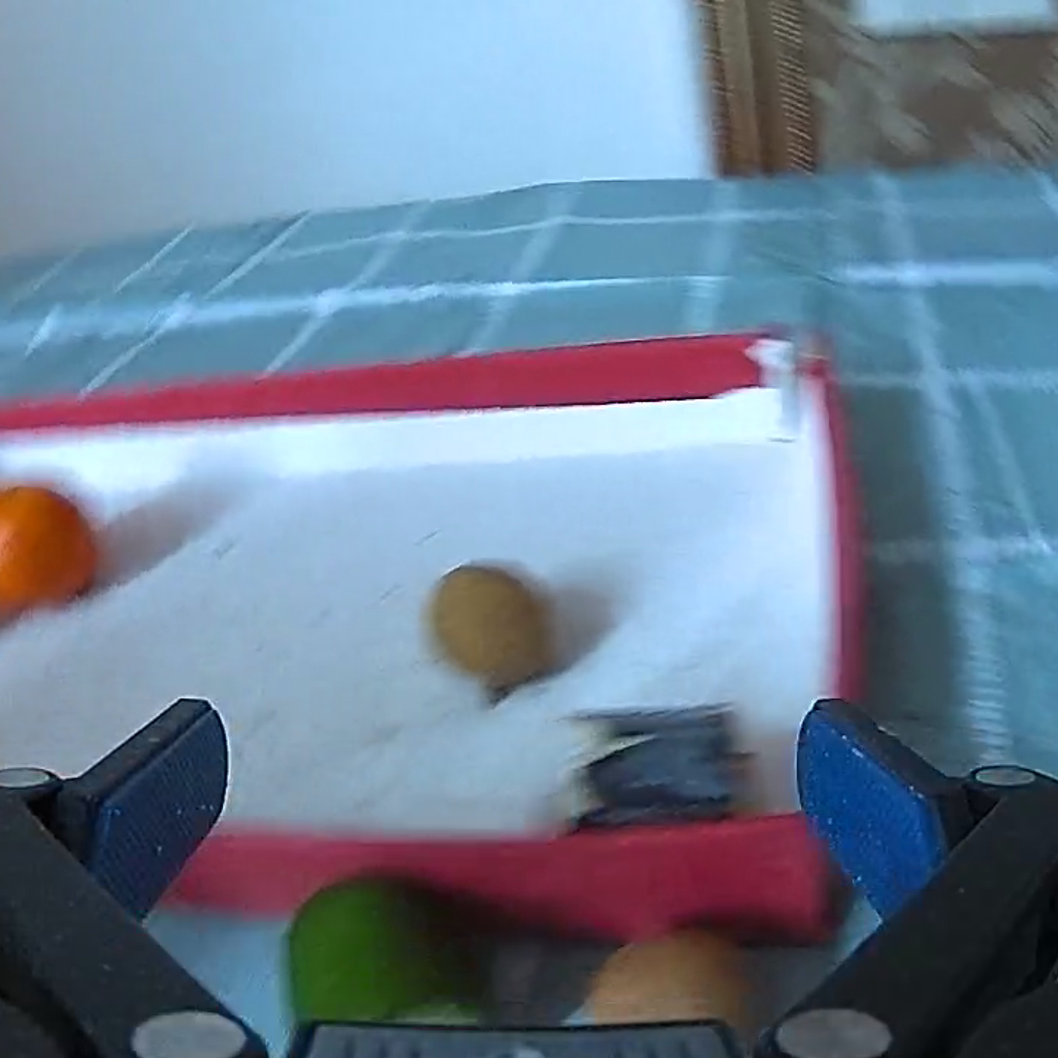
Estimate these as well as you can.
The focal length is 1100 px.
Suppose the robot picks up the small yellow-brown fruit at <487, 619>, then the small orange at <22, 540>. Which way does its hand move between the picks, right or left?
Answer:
Left.
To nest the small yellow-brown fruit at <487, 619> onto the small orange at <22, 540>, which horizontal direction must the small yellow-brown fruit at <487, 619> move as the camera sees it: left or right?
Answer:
Left.
